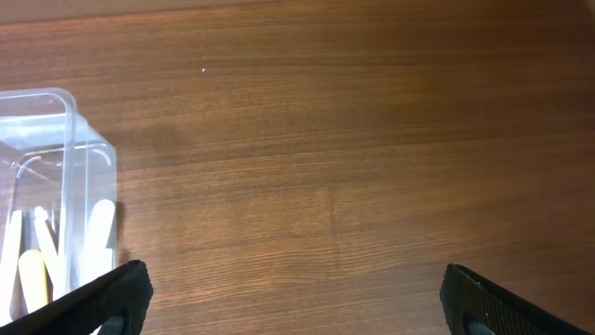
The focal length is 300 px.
Quick one: is the container at x=38, y=178 leftward of the tool tip? True or false?
true
How deep is the container at x=38, y=178 relative to the fingertips, in the gripper's pointing direction (cm)? Number only.
22.4
